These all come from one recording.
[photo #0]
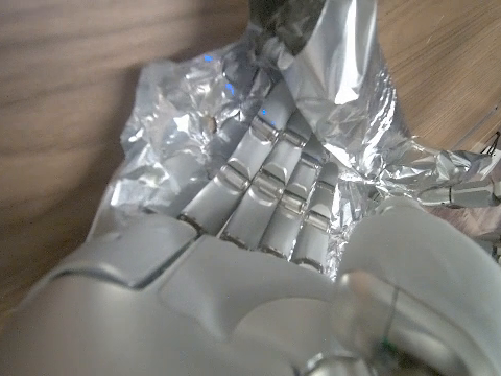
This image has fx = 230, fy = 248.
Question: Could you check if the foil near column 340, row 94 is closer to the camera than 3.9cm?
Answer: No.

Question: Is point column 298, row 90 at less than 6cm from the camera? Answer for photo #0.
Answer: No.

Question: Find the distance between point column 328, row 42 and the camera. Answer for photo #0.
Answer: 8.1cm.

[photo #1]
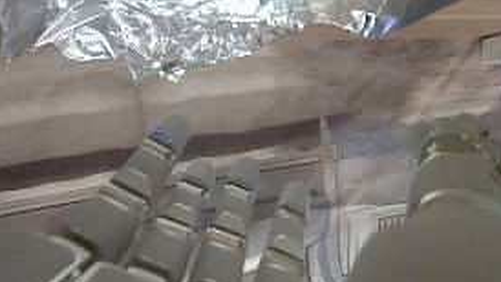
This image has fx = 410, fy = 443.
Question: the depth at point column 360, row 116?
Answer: It's about 74.1cm away.

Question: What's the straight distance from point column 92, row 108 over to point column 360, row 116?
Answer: Close to 45.7cm.

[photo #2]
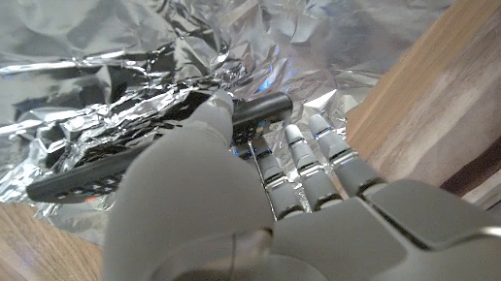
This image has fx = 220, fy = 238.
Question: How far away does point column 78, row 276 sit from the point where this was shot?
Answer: About 24.7cm from the camera.

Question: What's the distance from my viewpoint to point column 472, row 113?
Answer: About 37.2cm.

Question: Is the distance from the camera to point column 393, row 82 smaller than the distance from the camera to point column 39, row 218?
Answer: No.

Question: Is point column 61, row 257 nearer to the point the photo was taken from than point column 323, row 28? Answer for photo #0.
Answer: No.

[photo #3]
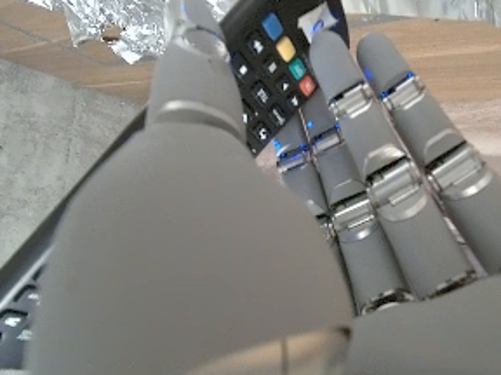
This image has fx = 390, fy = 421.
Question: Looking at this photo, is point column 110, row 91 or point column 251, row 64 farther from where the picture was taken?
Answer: The more distant is point column 110, row 91.

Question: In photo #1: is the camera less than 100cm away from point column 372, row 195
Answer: Yes.

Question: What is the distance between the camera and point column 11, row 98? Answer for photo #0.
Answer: It's about 7.5cm away.

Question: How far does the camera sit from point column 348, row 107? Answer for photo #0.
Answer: It's roughly 9.4cm from the lens.

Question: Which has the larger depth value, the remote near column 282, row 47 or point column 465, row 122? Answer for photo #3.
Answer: Point column 465, row 122, it's more distant.

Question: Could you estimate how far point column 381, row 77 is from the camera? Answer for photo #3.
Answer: It's about 12.5cm away.

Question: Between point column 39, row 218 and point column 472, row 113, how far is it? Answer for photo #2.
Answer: Straight line: 59.7cm.

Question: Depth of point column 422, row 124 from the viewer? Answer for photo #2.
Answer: Approximately 43.9cm.

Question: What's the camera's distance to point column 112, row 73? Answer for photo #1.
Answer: Roughly 65.0cm.

